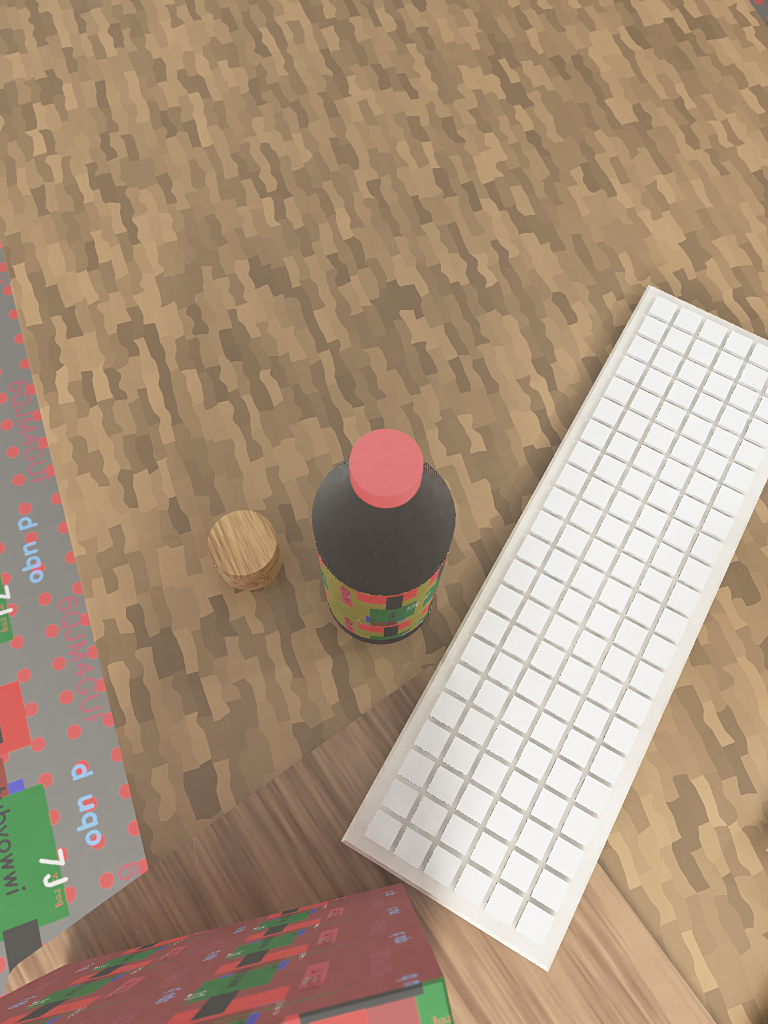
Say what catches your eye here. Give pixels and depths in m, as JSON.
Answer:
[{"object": "keyboard", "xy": [578, 634], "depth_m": 0.498}, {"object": "bottle", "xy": [382, 537], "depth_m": 0.355}]

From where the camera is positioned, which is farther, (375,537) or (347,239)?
(347,239)

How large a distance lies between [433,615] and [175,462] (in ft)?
0.665

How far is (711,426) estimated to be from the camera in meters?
0.545

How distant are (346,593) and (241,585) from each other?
0.122 meters

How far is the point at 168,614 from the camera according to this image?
51.4cm

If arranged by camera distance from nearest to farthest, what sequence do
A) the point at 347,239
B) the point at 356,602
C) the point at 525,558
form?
the point at 356,602
the point at 525,558
the point at 347,239

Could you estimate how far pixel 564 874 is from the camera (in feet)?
1.469

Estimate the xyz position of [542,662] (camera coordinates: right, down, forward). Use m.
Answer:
(0.096, 0.091, 0.488)

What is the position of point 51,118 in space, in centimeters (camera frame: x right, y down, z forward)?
(-26.8, -31.7, 65.3)

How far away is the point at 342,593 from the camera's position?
1.368 feet

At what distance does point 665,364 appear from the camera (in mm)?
561

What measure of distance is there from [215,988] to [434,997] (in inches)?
3.79

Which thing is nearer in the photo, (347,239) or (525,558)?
(525,558)

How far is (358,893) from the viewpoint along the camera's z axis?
45.6cm

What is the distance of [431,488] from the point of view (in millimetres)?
365

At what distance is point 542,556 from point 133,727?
0.272 metres

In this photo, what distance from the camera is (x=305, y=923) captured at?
37.4 centimetres
